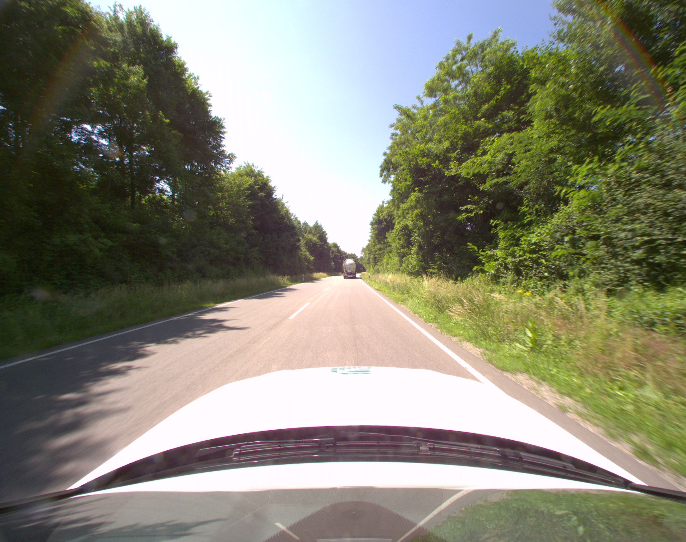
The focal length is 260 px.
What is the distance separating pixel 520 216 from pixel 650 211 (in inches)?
224

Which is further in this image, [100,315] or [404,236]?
[404,236]

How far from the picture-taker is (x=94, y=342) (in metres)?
5.61

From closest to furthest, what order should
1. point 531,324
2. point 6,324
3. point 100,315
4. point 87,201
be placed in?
1. point 531,324
2. point 6,324
3. point 100,315
4. point 87,201

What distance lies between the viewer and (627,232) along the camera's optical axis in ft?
18.7

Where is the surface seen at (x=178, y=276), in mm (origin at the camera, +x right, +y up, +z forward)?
(-10906, -479, 16518)

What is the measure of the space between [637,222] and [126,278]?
18978 mm

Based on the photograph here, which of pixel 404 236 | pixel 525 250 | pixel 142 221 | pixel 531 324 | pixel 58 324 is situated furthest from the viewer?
pixel 404 236

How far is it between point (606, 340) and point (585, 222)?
4.79 meters

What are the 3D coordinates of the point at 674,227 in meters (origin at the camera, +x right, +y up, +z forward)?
(6.35, 0.80, 4.99)

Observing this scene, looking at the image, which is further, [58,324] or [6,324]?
[58,324]

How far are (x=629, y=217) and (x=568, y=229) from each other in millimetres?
2333

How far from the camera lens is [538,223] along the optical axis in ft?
32.4

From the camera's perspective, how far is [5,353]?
4.81 meters

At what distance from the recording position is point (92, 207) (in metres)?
10.9

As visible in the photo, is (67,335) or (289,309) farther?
(289,309)

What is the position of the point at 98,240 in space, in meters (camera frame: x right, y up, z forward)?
(-10.48, 1.19, 10.78)

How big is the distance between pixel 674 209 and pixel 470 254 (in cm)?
898

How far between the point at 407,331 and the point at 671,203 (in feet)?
19.3

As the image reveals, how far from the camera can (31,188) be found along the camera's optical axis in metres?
8.91

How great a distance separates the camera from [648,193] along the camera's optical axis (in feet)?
17.7

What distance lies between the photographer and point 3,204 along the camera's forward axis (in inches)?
330

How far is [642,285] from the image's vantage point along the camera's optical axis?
5.69 meters
